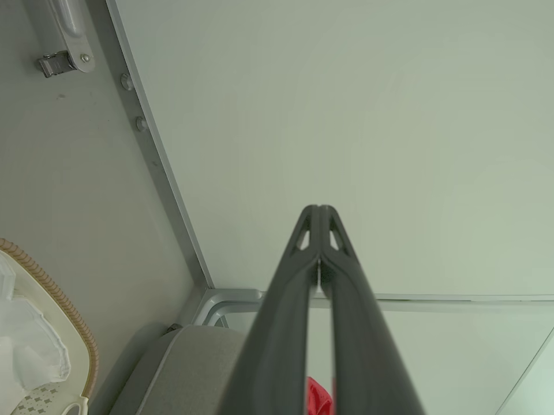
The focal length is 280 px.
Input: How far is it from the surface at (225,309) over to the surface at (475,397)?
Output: 1042 millimeters
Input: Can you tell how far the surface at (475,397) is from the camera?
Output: 1015 millimeters
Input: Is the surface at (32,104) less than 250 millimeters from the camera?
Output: no
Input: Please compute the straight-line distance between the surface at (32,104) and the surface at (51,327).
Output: 357 millimeters
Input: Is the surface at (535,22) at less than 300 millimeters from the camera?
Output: no
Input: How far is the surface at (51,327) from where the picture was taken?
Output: 407 millimeters
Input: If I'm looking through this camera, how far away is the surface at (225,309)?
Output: 960 millimeters
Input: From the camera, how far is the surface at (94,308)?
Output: 607 millimeters
